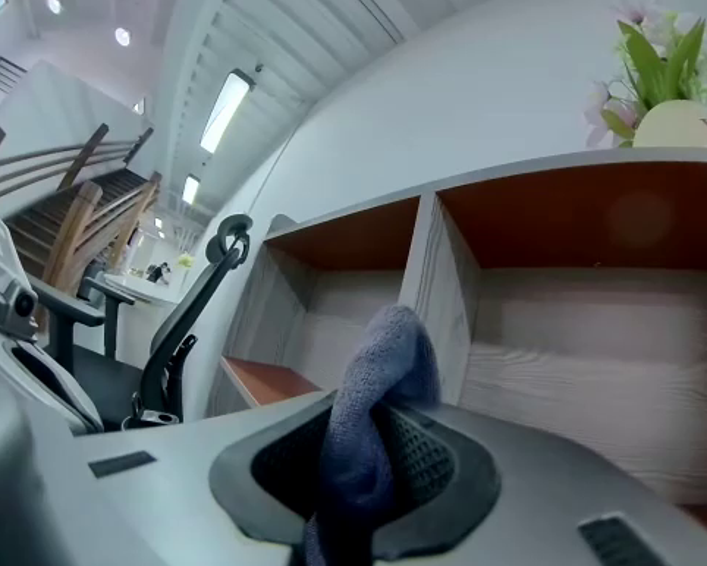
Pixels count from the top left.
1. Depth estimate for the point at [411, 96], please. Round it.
52 cm
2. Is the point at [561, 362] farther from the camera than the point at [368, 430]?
yep
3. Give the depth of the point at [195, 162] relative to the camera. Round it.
267 cm
